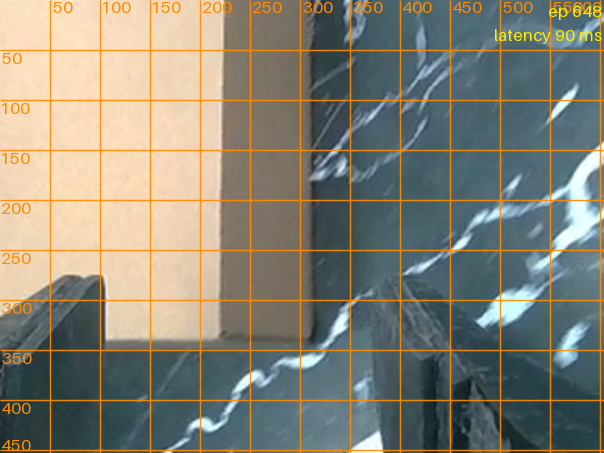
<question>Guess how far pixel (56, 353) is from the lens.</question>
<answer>11.2 centimeters</answer>
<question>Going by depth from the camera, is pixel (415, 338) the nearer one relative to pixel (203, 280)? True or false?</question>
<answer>true</answer>
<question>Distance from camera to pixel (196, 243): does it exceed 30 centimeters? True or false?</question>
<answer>false</answer>
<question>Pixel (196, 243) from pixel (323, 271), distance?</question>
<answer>6.3 centimeters</answer>
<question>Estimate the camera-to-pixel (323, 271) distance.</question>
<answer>27.0 centimeters</answer>
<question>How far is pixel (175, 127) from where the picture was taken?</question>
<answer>22.5 centimeters</answer>
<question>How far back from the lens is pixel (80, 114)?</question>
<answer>23.7 centimeters</answer>
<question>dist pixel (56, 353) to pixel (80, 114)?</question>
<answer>13.7 centimeters</answer>
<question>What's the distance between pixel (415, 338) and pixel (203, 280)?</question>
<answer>10.5 centimeters</answer>
